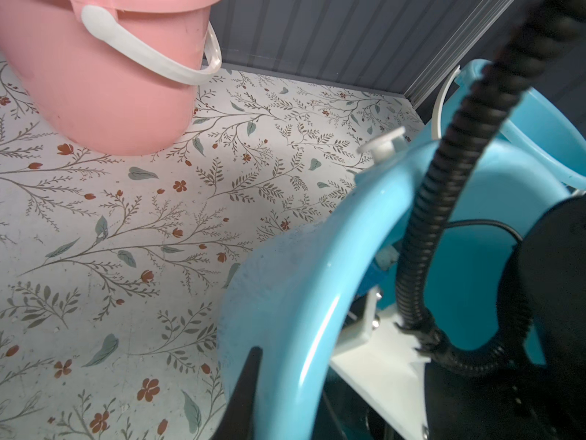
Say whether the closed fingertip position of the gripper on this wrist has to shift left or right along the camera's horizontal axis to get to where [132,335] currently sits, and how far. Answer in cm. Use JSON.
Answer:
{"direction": "left", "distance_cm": 13.9}

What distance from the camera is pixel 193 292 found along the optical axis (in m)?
0.249

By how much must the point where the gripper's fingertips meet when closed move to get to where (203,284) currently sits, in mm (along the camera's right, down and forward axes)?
(-89, 14, 162)

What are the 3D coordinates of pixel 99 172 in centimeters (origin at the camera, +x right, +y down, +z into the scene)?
(-22.1, -5.0, 26.4)

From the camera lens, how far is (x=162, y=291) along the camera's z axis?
0.238 meters

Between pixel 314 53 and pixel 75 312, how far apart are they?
568 millimetres

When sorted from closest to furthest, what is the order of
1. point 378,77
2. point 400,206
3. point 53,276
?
point 400,206 < point 53,276 < point 378,77

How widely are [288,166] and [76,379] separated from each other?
329 mm

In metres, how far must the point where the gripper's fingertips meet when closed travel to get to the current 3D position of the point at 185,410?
0.173

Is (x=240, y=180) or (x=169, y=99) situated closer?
(x=169, y=99)

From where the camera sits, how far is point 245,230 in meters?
0.307

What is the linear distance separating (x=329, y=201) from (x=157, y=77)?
0.882ft

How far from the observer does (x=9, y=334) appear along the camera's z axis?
0.589 ft

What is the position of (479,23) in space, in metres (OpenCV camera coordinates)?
(0.410, -0.408, 0.577)

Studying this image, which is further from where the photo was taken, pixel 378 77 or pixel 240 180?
pixel 378 77

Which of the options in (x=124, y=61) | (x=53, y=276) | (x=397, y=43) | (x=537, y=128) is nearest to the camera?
(x=124, y=61)

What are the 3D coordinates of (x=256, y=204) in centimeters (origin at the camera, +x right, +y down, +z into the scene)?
(-5.0, -2.0, 33.3)

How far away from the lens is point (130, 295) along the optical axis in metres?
0.225

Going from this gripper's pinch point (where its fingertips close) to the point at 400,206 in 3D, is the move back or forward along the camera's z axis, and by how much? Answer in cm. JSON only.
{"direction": "back", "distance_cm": 2.2}

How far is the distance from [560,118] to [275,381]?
561 millimetres

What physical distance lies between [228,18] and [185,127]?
23.8cm

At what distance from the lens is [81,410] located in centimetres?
17.9

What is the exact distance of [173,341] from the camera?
223 mm

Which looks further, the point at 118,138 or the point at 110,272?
the point at 118,138

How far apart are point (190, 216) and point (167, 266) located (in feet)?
0.201

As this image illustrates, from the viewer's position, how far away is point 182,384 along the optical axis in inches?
8.36

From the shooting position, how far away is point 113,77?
0.191 m
